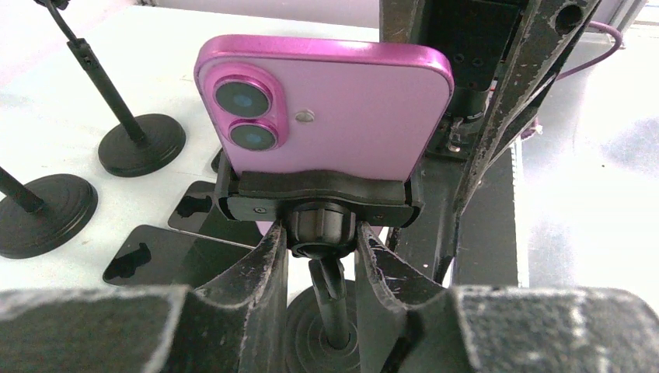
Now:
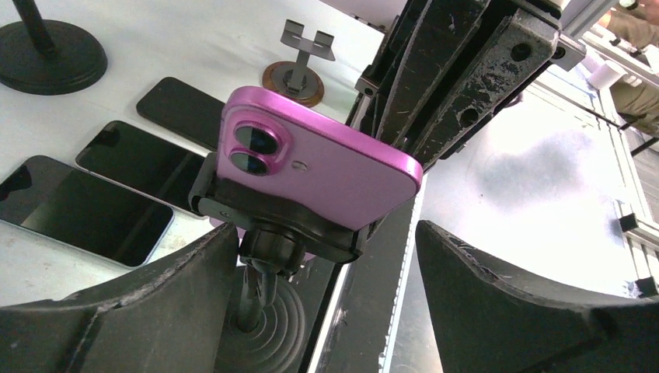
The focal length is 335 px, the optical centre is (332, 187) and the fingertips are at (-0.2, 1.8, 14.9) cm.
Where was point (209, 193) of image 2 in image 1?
[232, 191]
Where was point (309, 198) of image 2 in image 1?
[335, 157]
